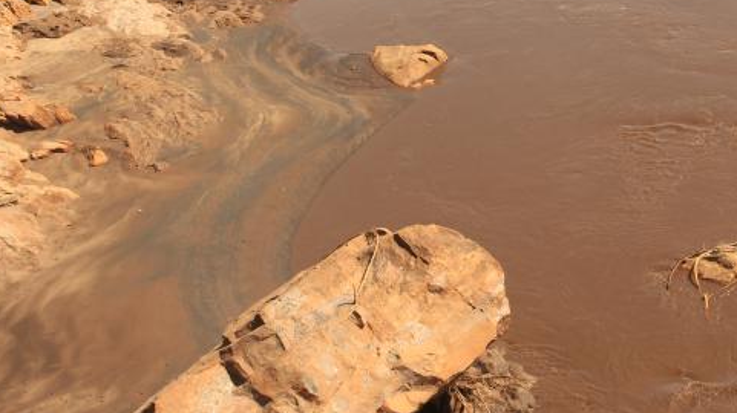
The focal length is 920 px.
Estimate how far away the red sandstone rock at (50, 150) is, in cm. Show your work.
Endpoints: (29, 153), (72, 142)
Real size ≈ 35.9 cm
Size in the image = √((72 - 29)² + (153 - 142)²) = 44 px
Depth = focal length · real size / size in the image = 920 · 35.9 / 44 = 750.6 cm
